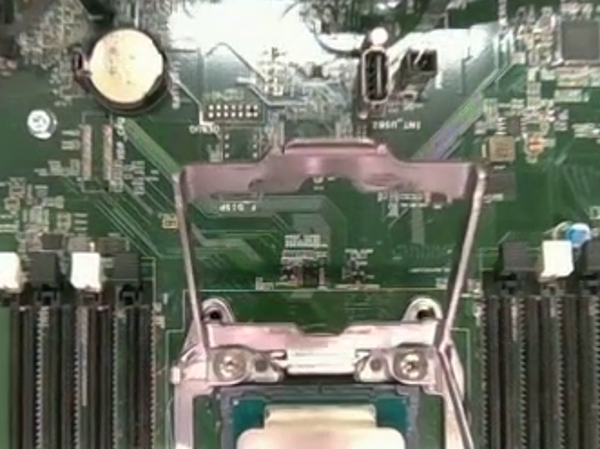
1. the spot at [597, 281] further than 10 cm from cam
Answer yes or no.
yes
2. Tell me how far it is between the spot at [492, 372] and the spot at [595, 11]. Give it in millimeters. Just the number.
102
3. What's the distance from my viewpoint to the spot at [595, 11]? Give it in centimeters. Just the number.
19.9
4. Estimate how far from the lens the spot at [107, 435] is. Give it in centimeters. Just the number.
18.4
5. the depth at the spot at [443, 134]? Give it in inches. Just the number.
7.7
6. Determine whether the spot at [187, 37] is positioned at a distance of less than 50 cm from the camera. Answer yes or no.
yes
